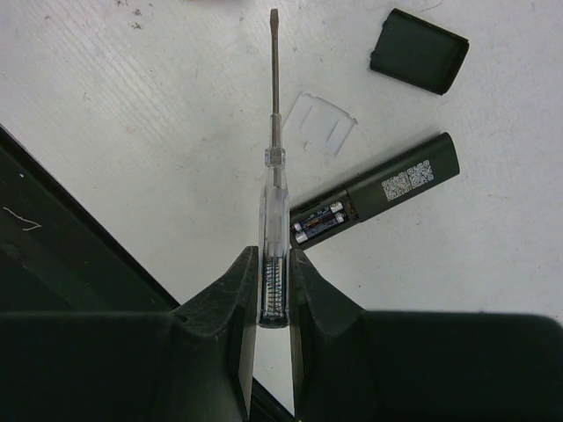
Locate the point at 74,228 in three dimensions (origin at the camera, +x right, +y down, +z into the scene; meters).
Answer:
(-0.160, 0.014, 0.268)

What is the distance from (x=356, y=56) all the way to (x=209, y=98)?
0.351ft

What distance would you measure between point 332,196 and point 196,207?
10.8cm

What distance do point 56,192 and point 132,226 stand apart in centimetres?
5.9

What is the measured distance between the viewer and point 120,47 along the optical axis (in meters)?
0.219

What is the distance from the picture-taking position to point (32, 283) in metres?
0.282

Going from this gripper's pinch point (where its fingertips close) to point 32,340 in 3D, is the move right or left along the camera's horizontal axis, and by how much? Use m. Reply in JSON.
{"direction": "left", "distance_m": 0.020}

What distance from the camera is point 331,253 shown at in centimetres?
31.2

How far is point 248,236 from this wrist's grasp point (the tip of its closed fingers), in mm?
146

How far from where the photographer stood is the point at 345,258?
0.317m

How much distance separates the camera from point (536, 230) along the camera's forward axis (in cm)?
33.4

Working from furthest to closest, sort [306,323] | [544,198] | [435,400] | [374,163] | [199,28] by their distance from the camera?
[544,198] → [374,163] → [199,28] → [306,323] → [435,400]

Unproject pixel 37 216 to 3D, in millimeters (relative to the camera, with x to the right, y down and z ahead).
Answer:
(-184, 5, 260)

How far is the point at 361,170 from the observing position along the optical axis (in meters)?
0.281

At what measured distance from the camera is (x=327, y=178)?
0.917ft

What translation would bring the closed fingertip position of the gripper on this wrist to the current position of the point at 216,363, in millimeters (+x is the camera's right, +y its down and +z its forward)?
(-6, 4, -98)

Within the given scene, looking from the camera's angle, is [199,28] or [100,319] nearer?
[100,319]

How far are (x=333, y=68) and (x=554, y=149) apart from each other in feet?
0.700

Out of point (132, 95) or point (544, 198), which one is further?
point (544, 198)

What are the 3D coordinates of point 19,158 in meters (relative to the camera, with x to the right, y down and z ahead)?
(-0.184, -0.036, 0.242)

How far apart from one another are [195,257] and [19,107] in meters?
0.163

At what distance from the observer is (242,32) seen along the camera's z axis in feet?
0.740

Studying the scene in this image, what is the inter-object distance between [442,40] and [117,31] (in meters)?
0.218

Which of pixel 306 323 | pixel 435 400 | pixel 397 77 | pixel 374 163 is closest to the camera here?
pixel 435 400

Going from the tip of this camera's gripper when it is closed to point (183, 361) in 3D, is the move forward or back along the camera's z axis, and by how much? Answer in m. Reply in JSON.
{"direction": "back", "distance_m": 0.109}

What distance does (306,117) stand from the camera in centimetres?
25.4
